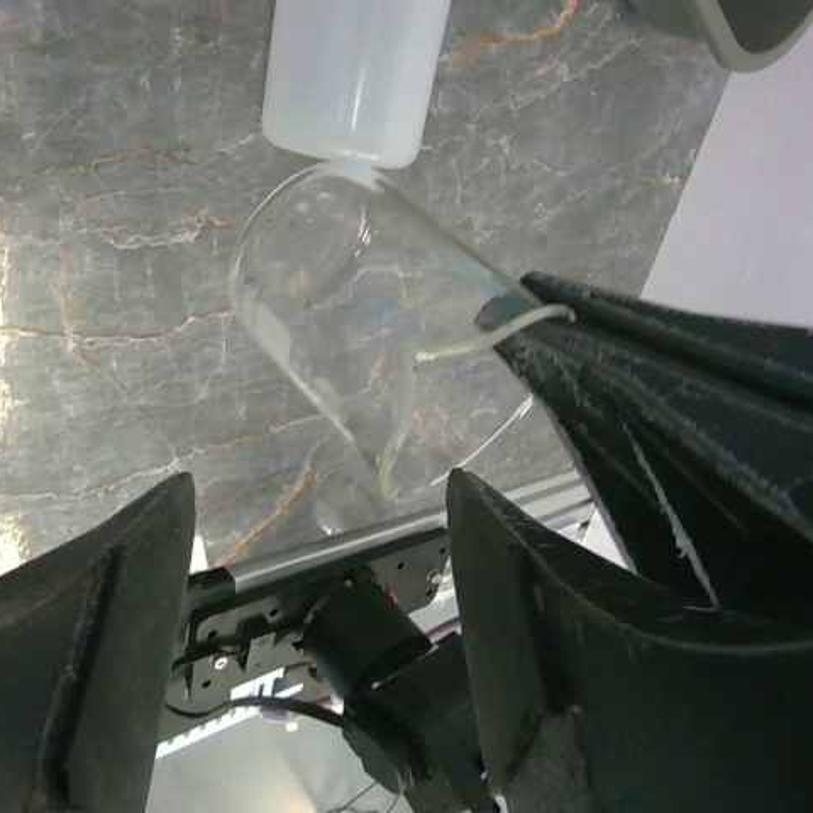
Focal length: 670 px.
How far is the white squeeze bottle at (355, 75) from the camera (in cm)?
23.0
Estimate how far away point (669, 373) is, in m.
0.123
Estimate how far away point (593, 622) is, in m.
0.073
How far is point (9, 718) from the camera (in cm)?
6.6
